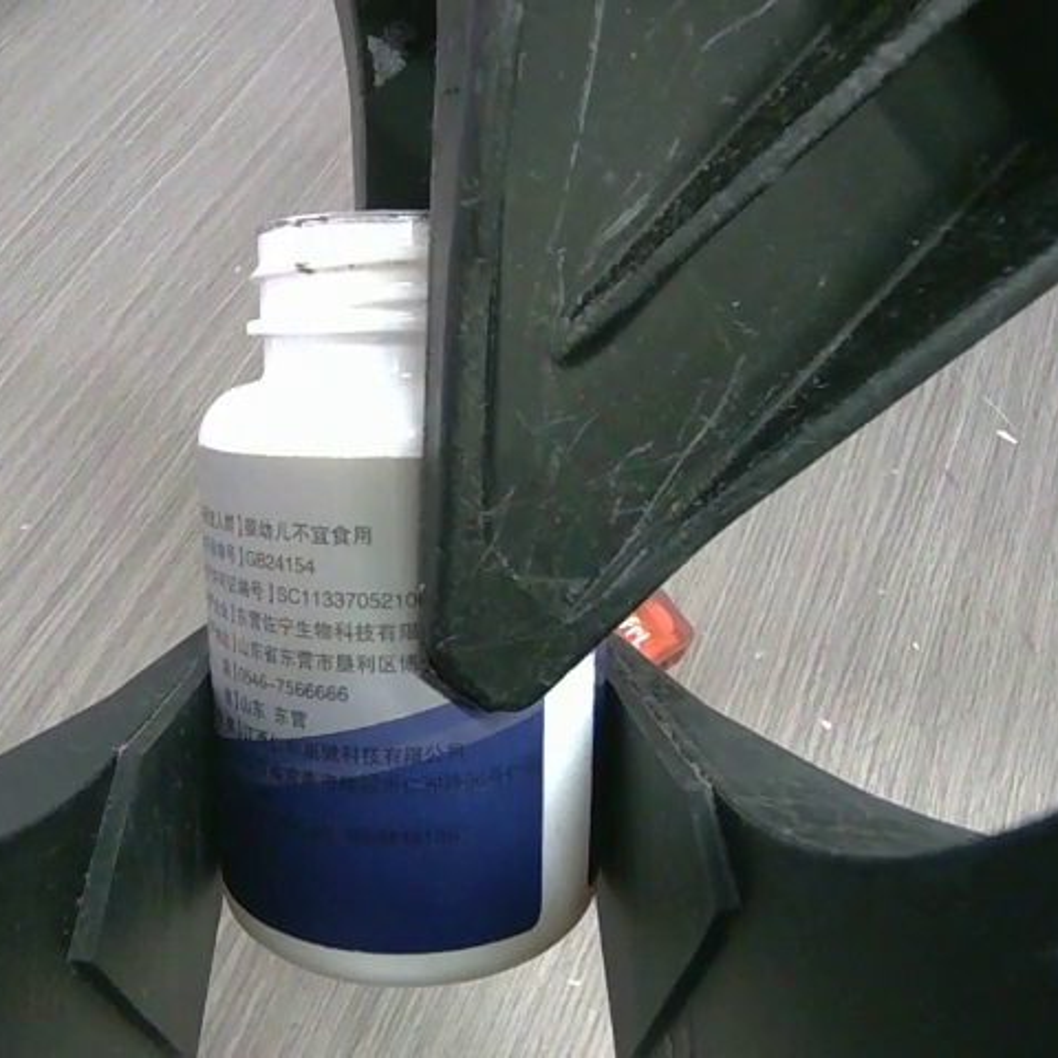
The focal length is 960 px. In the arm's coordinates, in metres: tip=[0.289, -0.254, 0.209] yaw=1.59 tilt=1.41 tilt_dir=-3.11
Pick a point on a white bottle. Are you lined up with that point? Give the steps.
White bottle: pixel (402, 805)
Where the gripper would land if it went straight down: (404, 648)
Offset right in the picture ≈ 0.001 m
Offset up in the picture ≈ -0.034 m
Picture right, in the arm's axes = (cos(yaw), sin(yaw)) = (cos(1.59), sin(1.59)) = (-0.019, 1.000)
Picture up, in the arm's axes = (-sin(yaw), cos(yaw)) = (-1.000, -0.019)
Move = offset right × picture right + offset up × picture up = 0.001 × (-0.019, 1.000) + (-0.034) × (-1.000, -0.019) = (0.034, 0.002) m
Target = tip + move = (0.289, -0.254) + (0.034, 0.002) = (0.323, -0.252) m
Distance to move = √(0.034² + 0.002²) = 0.034 m
Lined up (within 0.02 m)? 0.034 ≥ 0.02, so no
